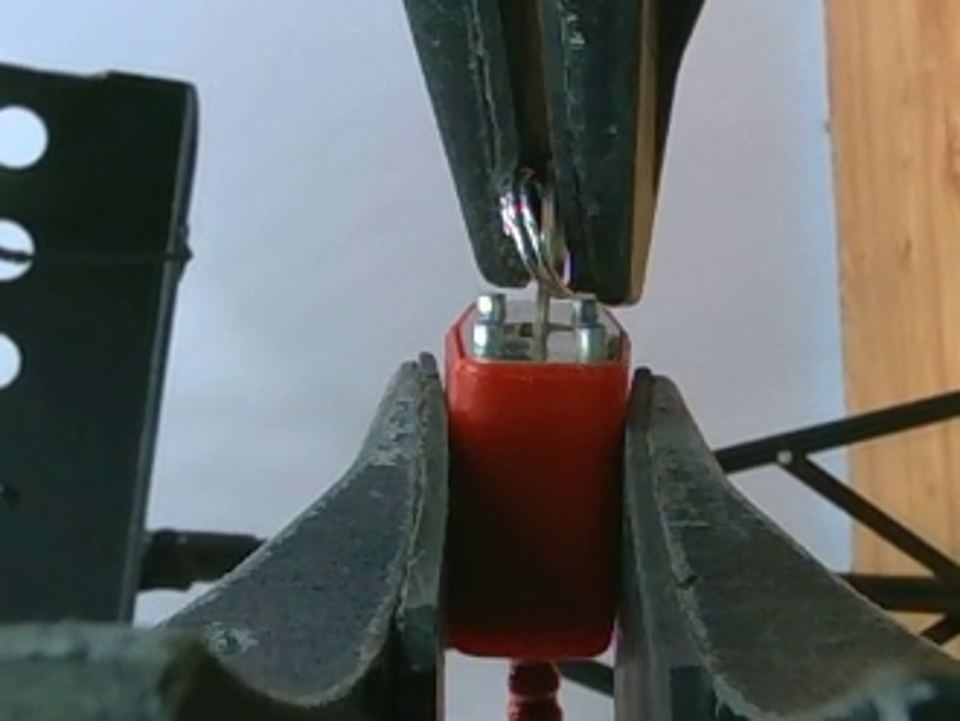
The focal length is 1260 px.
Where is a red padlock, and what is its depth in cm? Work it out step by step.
Position in the image: (533, 350)
Opposite edges: (534, 658), (538, 298)
Size in the image = sqrt((538 - 534)^2 + (658 - 298)^2) = 360 px
True size ≈ 3.5 cm
Depth = focal length * true size / size in the image = 1260 * 3.5 / 360 = 12.2 cm
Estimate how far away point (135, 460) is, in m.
0.48
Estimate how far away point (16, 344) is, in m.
0.47
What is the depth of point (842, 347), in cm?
87.3
